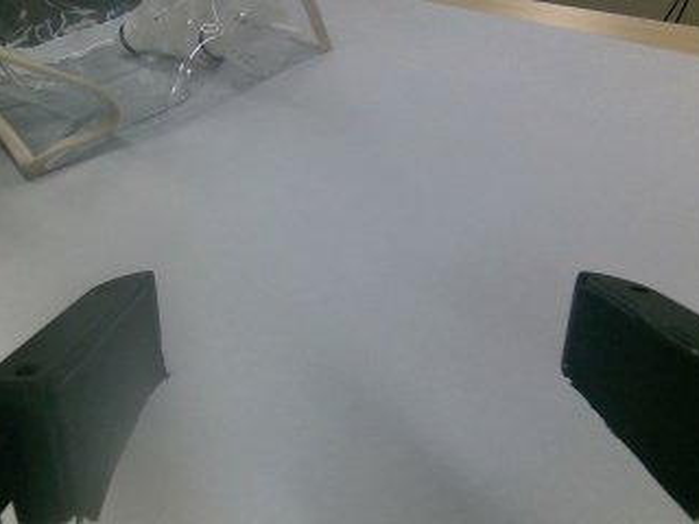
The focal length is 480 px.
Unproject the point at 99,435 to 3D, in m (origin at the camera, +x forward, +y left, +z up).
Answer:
(0.069, 0.038, -0.026)

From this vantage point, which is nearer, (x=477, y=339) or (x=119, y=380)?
(x=119, y=380)

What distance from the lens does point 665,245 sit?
20.8cm

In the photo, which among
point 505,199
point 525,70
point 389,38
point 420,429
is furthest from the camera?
point 389,38

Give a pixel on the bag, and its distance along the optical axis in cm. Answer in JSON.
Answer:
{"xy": [151, 66], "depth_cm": 39.1}

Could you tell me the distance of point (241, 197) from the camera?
0.840ft

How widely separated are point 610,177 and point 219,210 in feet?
0.652

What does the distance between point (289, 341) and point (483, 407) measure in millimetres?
75

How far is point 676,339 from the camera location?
7.4 cm

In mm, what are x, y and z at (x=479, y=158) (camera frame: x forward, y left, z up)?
(264, -70, 57)

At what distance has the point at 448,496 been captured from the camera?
0.143m

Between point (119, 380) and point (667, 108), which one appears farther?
point (667, 108)

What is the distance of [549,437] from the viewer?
0.154 metres

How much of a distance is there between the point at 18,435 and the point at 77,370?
11 mm

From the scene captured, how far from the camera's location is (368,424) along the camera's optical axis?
0.161 metres

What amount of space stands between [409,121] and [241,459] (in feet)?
0.726

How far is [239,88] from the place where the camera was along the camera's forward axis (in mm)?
350

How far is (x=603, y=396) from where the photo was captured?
0.295ft
